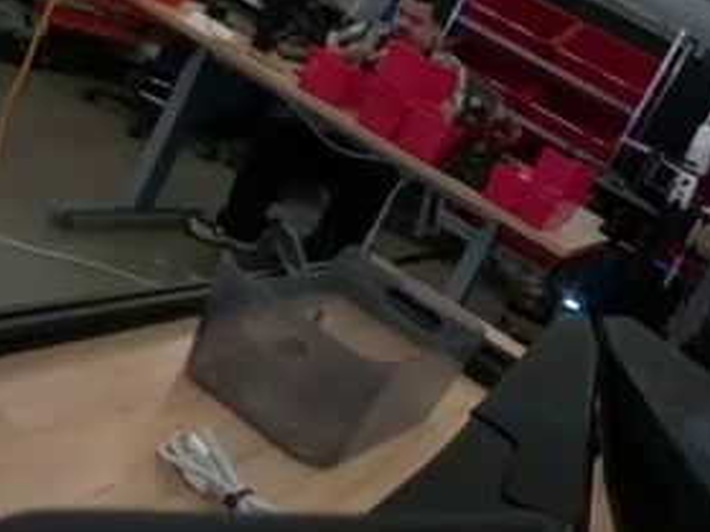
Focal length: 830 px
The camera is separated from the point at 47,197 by 3.17m.
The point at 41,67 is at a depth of 4.65m.
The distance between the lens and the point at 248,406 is 0.55m.
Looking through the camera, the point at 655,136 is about 4.30m away.
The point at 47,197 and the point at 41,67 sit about 1.76m from each other.
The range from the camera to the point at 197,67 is 3.10m.
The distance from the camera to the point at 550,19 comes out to 4.65m.
